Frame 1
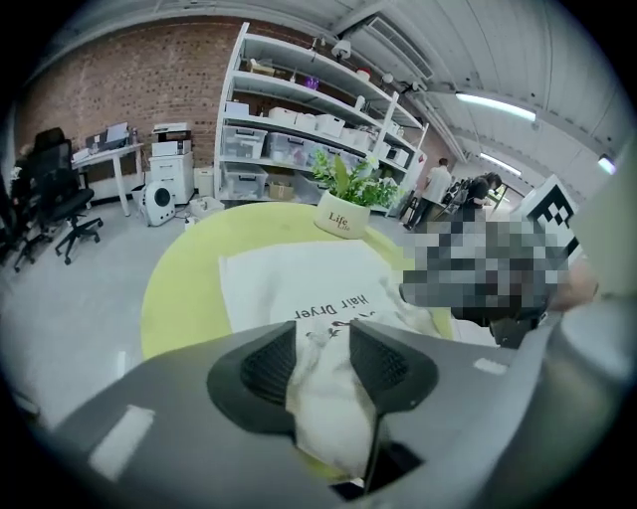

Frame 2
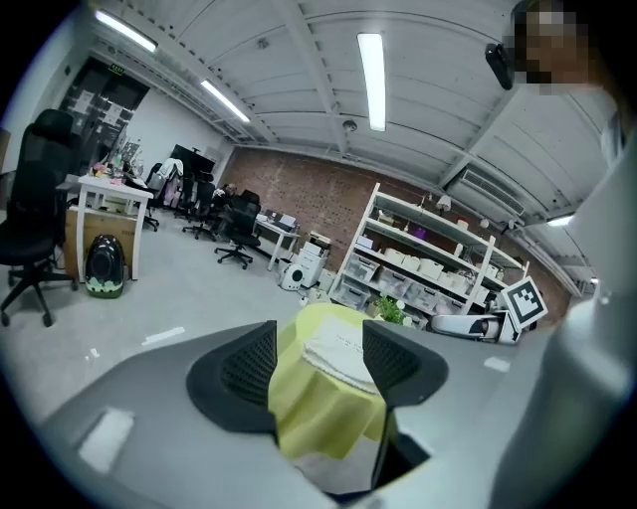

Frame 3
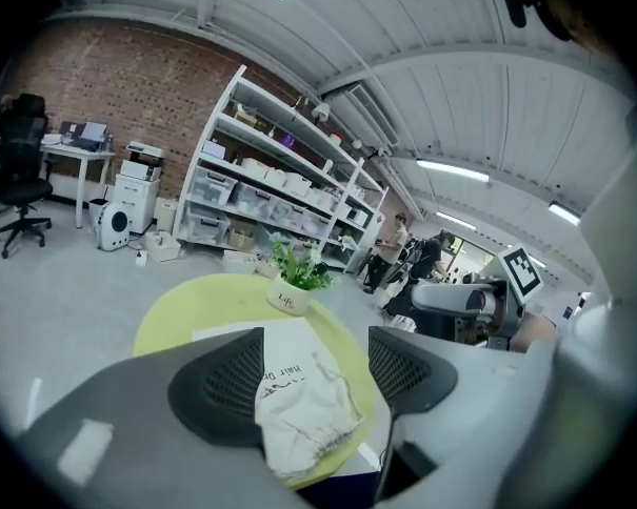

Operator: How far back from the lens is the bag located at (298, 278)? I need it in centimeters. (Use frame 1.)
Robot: about 18.7 centimetres
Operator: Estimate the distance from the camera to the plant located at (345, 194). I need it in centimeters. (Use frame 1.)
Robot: about 30.5 centimetres
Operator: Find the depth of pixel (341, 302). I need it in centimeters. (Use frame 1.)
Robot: about 17.5 centimetres
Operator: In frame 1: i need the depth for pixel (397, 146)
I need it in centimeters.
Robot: about 222.6 centimetres
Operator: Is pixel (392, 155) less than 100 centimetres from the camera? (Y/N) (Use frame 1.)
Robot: N
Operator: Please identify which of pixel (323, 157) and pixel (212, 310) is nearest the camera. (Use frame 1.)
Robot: pixel (212, 310)
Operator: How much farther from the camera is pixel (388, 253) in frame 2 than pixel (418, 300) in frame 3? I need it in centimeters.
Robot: 193.6 centimetres
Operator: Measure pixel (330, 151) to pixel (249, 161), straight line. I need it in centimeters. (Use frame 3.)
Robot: about 118.8 centimetres
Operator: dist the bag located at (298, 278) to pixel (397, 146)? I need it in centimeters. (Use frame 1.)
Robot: about 313.4 centimetres
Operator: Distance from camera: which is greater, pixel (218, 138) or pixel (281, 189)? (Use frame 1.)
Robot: pixel (281, 189)
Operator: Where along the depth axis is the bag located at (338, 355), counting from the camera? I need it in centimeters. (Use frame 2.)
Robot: about 36.1 centimetres
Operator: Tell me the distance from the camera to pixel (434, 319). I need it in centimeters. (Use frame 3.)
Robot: about 15.3 centimetres
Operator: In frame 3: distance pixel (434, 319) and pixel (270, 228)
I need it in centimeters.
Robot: about 205.0 centimetres
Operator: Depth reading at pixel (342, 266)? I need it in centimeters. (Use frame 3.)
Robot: about 330.9 centimetres
